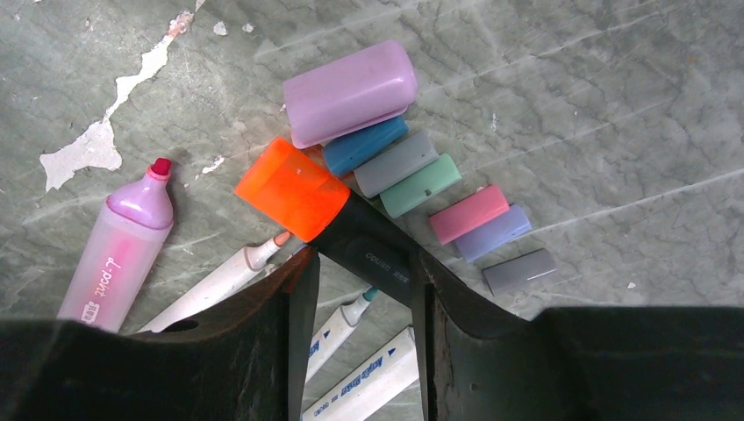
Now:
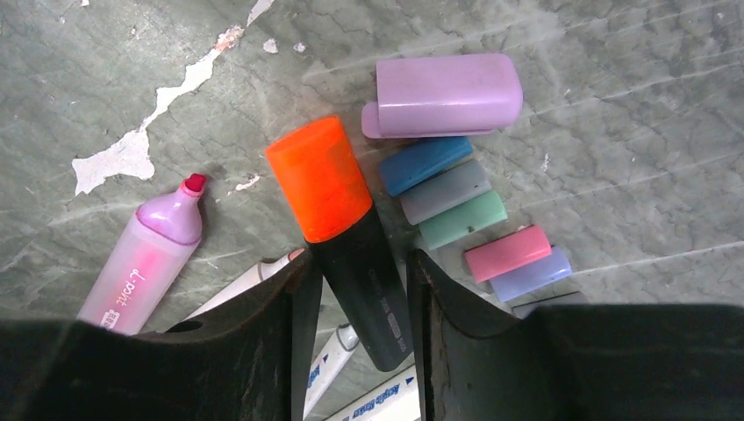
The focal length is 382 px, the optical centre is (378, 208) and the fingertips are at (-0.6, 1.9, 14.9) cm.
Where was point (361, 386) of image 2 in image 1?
[346, 363]
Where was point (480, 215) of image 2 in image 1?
[435, 181]
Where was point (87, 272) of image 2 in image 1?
[65, 269]
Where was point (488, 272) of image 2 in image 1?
[452, 234]
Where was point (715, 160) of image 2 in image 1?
[651, 107]
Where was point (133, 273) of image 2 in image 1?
[109, 261]
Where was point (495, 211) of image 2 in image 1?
[449, 176]
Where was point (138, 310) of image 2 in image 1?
[118, 300]
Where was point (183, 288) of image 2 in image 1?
[162, 277]
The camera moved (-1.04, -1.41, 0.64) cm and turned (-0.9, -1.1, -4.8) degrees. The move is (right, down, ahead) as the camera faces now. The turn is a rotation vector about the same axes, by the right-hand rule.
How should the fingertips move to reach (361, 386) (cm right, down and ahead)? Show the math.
Same point in image 1: (346, 363)
Lens distortion: small
With the camera's turn undone = (346, 363) rotated by (0.9, 1.1, 4.8) degrees = (341, 353)
Disparity in y = 353 - 386 = -33 px
Pixels from centre = 353 - 208 = 145 px
Depth = (focal length * move down - pixels from centre * move ahead) / disparity = (382 * (-1.41) - 145 * 0.64) / (-33) = (-538.62 - 92.8) / (-33) = -631.42 / (-33) = 19.1 cm
Right of the camera = (x - centre x) * depth / focal length = (361 - 378) * 19.1 / 382 = -0.9 cm
Down from the camera = (y - centre y) * depth / focal length = (386 - 208) * 19.1 / 382 = 8.9 cm
Offset = (right, down, depth) - fingertips = (-0.9, 8.9, 19.1) - (-0.6, 1.9, 14.9) = (-0.3, 7.0, 4.2) cm
If I closed now, would that point be between the fingertips? no
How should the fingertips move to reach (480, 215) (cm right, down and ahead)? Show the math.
Same point in image 1: (435, 181)
Lens distortion: small
With the camera's turn undone = (435, 181) rotated by (0.9, 1.1, 4.8) degrees = (445, 180)
Disparity in x = 445 - 480 = -35 px
Pixels from centre = 445 - 378 = 67 px
Depth = (focal length * move right - pixels from centre * move ahead) / disparity = (382 * (-1.04) - 67 * 0.64) / (-35) = (-397.28 - 42.88) / (-35) = -440.16 / (-35) = 12.6 cm
Right of the camera = (x - centre x) * depth / focal length = (480 - 378) * 12.6 / 382 = 3.4 cm
Down from the camera = (y - centre y) * depth / focal length = (215 - 208) * 12.6 / 382 = 0.2 cm
Offset = (right, down, depth) - fingertips = (3.4, 0.2, 12.6) - (-0.6, 1.9, 14.9) = (4.0, -1.7, -2.3) cm
If I closed now, would that point be between the fingertips? no
